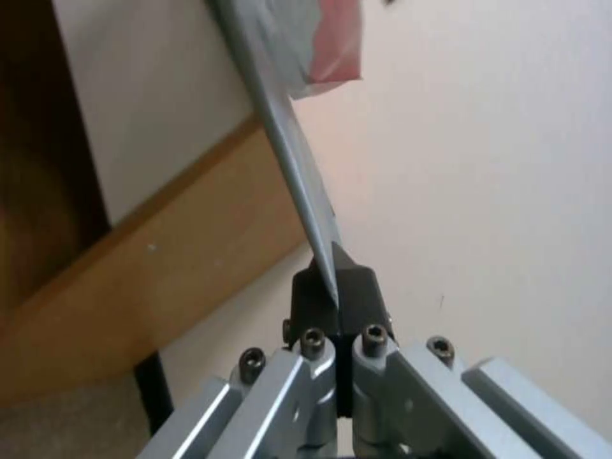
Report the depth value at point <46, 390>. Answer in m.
0.427 metres.

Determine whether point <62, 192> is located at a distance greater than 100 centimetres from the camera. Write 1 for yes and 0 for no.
0

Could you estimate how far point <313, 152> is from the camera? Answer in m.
0.574 metres.

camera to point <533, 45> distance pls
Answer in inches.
20.3 inches.

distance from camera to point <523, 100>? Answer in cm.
50.8 centimetres.

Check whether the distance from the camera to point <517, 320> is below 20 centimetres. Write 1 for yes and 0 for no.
0

